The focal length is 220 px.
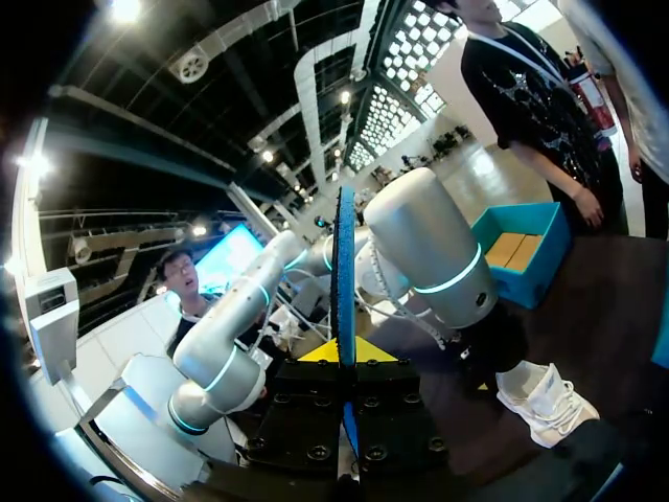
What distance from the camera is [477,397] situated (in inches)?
14.91

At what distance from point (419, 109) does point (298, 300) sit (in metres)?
7.16

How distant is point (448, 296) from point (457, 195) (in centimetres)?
455.5

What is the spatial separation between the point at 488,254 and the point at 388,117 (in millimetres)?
7887

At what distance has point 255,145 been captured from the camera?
5662 millimetres

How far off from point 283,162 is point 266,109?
8.912 ft

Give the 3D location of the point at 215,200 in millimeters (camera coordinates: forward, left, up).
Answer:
(6424, 4607, 1956)

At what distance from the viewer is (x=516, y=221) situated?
0.65 meters

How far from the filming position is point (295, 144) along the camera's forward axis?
23.511 feet

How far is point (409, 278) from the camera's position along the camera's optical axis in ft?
0.78

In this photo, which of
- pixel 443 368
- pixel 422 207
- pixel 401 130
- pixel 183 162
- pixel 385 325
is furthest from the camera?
pixel 401 130

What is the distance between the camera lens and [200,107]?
10.555ft

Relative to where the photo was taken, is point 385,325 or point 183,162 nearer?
point 385,325

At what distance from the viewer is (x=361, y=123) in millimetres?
7239

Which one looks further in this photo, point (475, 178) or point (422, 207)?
point (475, 178)

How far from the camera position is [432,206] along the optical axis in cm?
19.7

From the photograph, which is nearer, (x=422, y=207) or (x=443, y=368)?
(x=422, y=207)

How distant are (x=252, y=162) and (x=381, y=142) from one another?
4656 millimetres

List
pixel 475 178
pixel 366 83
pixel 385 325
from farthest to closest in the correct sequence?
pixel 366 83
pixel 475 178
pixel 385 325

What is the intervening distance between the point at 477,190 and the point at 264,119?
5.83 meters

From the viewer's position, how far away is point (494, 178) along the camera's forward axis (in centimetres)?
313.6

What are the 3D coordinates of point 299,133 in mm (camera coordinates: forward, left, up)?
(6534, 1699, 4214)

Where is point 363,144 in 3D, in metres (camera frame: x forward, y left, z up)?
(7.439, -0.517, 4.169)
